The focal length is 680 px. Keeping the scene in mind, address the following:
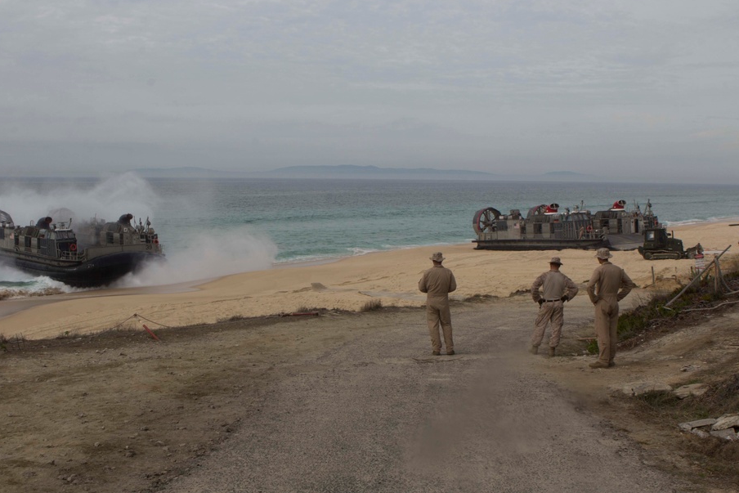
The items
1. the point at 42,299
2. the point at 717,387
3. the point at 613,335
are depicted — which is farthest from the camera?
the point at 42,299

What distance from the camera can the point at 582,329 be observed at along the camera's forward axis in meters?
13.3

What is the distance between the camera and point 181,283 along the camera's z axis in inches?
1291

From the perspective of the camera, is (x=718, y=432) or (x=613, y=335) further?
(x=613, y=335)

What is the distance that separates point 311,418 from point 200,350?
444 cm

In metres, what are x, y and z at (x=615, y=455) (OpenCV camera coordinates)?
(2.30, 1.95, 6.38)

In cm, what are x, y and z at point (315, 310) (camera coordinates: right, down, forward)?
(-130, 153, 1623)

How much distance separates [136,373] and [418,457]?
5.00 meters

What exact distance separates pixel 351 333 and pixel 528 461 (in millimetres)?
7130

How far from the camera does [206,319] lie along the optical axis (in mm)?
17057

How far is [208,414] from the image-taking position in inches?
304

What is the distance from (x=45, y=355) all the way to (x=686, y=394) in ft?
31.1

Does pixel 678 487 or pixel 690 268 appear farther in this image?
pixel 690 268

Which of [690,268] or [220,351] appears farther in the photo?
[690,268]

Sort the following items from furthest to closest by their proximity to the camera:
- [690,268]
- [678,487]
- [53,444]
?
1. [690,268]
2. [53,444]
3. [678,487]

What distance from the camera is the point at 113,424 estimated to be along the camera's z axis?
729 centimetres

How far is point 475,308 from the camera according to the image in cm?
1691

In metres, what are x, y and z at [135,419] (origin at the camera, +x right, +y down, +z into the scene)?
(-2.60, 1.92, 7.52)

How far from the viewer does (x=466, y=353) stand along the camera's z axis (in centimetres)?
1114

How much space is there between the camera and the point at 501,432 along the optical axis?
706 centimetres

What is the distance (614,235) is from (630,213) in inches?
102

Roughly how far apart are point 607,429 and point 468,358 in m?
3.70

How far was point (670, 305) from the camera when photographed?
1350 centimetres
